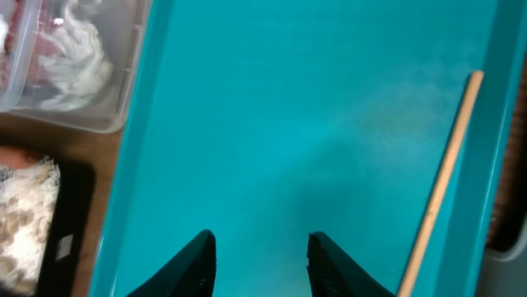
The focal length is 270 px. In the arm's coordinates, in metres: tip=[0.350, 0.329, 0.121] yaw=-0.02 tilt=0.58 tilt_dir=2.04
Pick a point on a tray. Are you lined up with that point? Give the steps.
Tray: at (299, 93)
Going straight down, the gripper lands at: (307, 201)
Offset right in the picture ~ -0.007 m
Offset up in the picture ~ 0.089 m
Picture right, in the arm's axes = (cos(yaw), sin(yaw)) = (cos(-0.02), sin(-0.02)) = (1.000, -0.020)
Picture up, in the arm's axes = (-sin(yaw), cos(yaw)) = (0.020, 1.000)
Move = offset right * picture right + offset up * picture up = -0.007 * (1.000, -0.020) + 0.089 * (0.020, 1.000) = (-0.005, 0.089) m
New position = tip + move = (0.350, 0.329) + (-0.005, 0.089) = (0.345, 0.418) m
Length of the move = sqrt((-0.005)**2 + 0.089**2) = 0.089 m
Lined up (within 0.02 m)? 0.089 >= 0.02, so no
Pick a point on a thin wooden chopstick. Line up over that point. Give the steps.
Thin wooden chopstick: at (476, 77)
Going straight down, the gripper lands at: (307, 201)
Offset right in the picture ~ 0.115 m
Offset up in the picture ~ 0.089 m
Picture right, in the arm's axes = (cos(yaw), sin(yaw)) = (cos(-0.02), sin(-0.02)) = (1.000, -0.020)
Picture up, in the arm's axes = (-sin(yaw), cos(yaw)) = (0.020, 1.000)
Move = offset right * picture right + offset up * picture up = 0.115 * (1.000, -0.020) + 0.089 * (0.020, 1.000) = (0.117, 0.087) m
New position = tip + move = (0.350, 0.329) + (0.117, 0.087) = (0.467, 0.416) m
Length of the move = sqrt(0.117**2 + 0.087**2) = 0.146 m
Lined up to begin with (within 0.02 m)? 0.146 >= 0.02, so no
